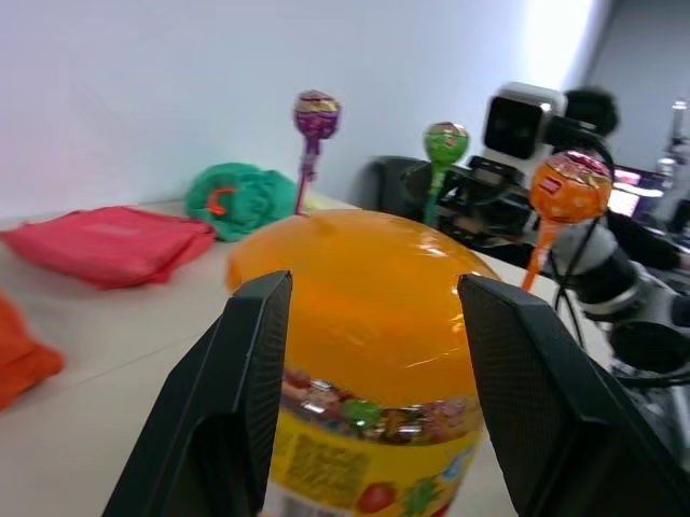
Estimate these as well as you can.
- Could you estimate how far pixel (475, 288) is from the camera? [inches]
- 3.7 inches
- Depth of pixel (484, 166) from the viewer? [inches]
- 12.0 inches
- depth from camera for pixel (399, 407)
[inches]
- 6.1 inches
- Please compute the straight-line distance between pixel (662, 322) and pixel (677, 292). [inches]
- 1.2 inches
